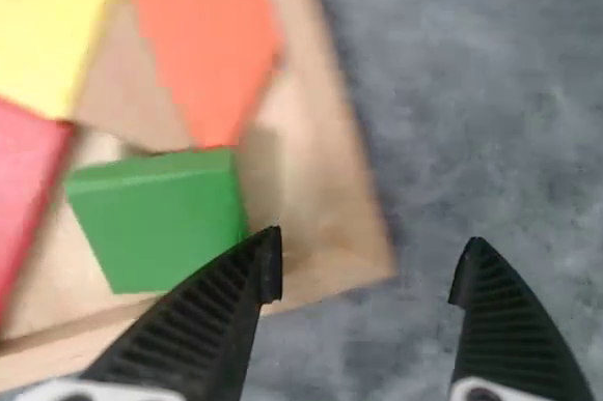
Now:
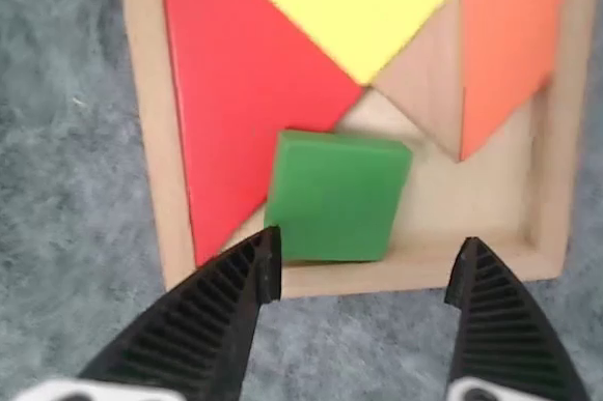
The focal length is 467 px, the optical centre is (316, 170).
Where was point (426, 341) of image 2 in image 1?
[275, 375]
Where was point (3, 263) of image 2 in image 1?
out of view
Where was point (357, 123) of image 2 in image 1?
[96, 160]
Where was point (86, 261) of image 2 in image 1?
out of view
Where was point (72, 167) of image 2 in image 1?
out of view
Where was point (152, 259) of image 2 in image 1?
out of view
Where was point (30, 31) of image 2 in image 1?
out of view
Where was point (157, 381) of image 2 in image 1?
on the gripper
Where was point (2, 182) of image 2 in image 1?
out of view
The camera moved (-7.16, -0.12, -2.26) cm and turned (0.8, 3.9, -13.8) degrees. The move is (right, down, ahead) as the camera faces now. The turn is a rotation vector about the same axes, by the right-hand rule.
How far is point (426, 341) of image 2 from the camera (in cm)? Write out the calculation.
Same point in image 1: (275, 375)
Lens distortion: small
Without the rotation = (275, 375) rotated by (-0.8, -3.9, 13.8) degrees = (193, 365)
Parallax in x = 193 - 426 = -233 px
Pixels from centre = 193 - 316 = -123 px
Depth = (focal length * move right - pixels from centre * move ahead) / parallax = (467 * (-7.16) - (-123) * (-2.26)) / (-233) = (-3343.72 - 277.98) / (-233) = -3621.7 / (-233) = 15.5 cm
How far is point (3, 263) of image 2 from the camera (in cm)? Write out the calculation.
Same point in image 1: out of view, so can't triangulate
Depth ≈ 13.9 cm
